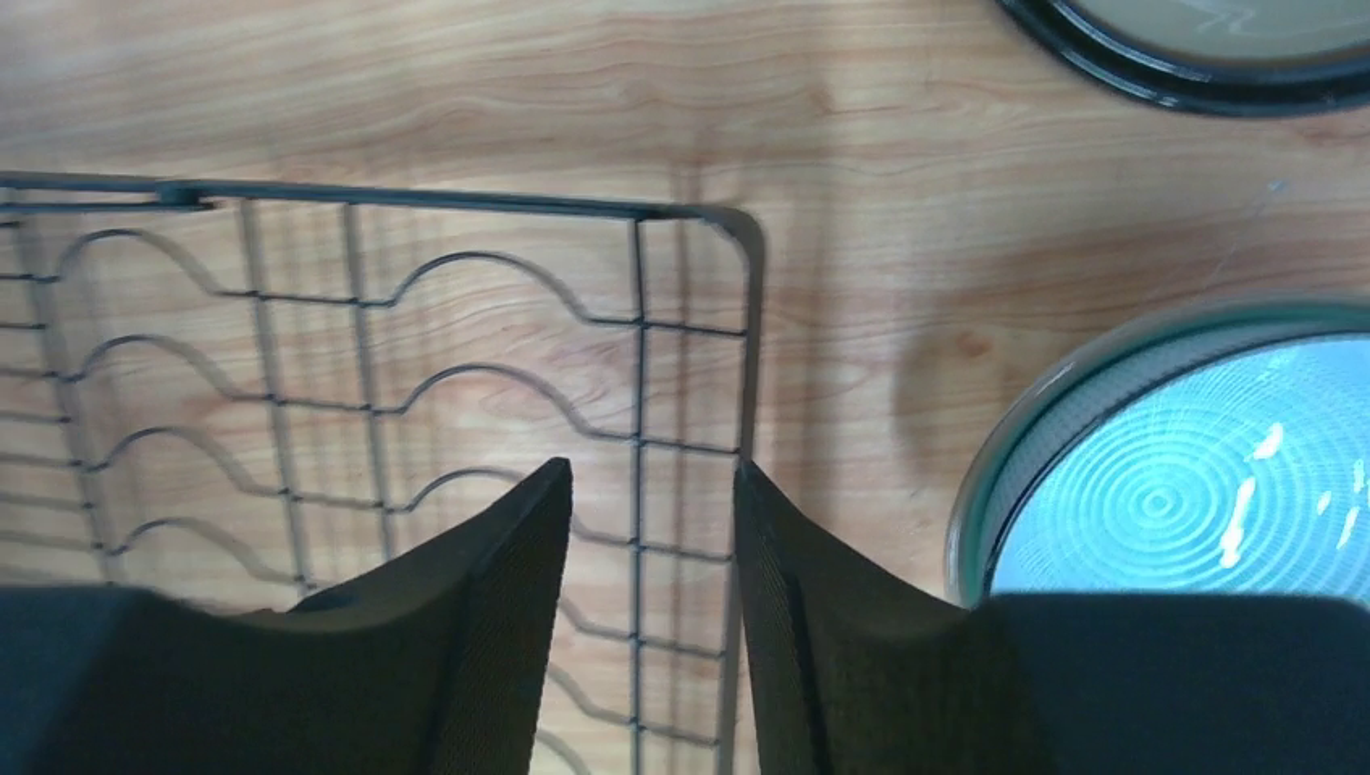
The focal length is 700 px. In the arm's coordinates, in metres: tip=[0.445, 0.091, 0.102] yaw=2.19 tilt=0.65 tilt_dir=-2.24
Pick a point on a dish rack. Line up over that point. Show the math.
Dish rack: pixel (54, 205)
Where the gripper would land: (712, 385)
Offset right in the picture ≈ -0.247 m
Offset up in the picture ≈ 0.057 m
Picture right, in the arm's axes = (cos(yaw), sin(yaw)) = (cos(2.19), sin(2.19)) = (-0.580, 0.814)
Picture up, in the arm's axes = (-sin(yaw), cos(yaw)) = (-0.814, -0.580)
Move = offset right · picture right + offset up · picture up = -0.247 · (-0.580, 0.814) + 0.057 · (-0.814, -0.580) = (0.097, -0.234) m
New position = tip + move = (0.445, 0.091) + (0.097, -0.234) = (0.542, -0.143) m
Distance to move = √(0.097² + (-0.234)²) = 0.253 m
Lined up already (within 0.02 m)? 0.253 ≥ 0.02, so no
